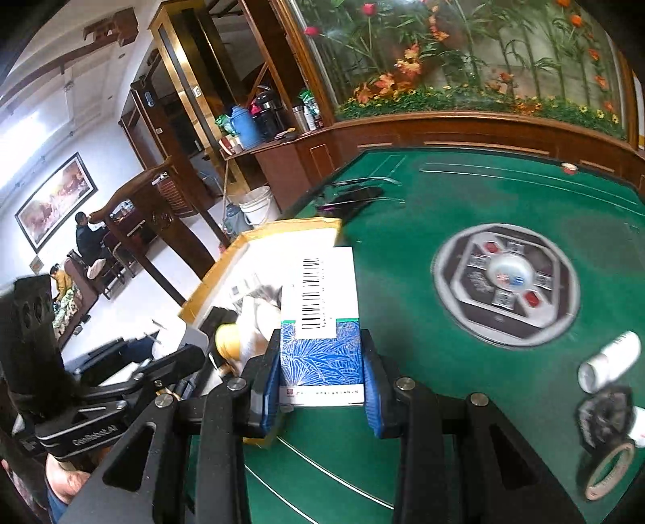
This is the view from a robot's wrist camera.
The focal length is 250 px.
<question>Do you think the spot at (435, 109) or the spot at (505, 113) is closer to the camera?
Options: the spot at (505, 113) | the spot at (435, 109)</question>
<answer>the spot at (505, 113)</answer>
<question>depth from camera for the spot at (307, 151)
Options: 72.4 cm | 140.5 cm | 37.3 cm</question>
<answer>140.5 cm</answer>
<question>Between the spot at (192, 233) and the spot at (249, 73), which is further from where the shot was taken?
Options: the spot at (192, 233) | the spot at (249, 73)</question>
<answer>the spot at (249, 73)</answer>
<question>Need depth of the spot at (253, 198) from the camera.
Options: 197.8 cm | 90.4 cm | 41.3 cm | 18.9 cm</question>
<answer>197.8 cm</answer>
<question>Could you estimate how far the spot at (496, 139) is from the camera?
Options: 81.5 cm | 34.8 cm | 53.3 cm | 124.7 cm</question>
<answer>81.5 cm</answer>
